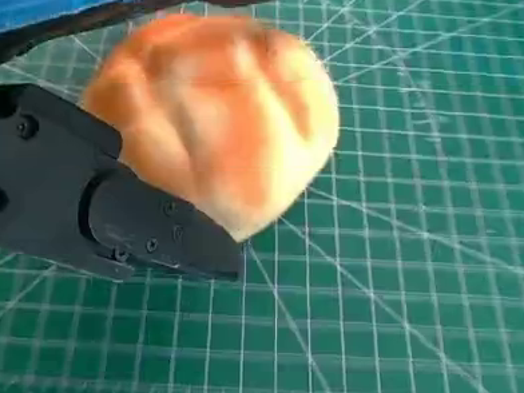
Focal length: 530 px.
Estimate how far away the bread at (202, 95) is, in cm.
14.7
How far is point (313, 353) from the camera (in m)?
0.147
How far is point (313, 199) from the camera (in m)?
0.171
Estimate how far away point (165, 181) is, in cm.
12.9
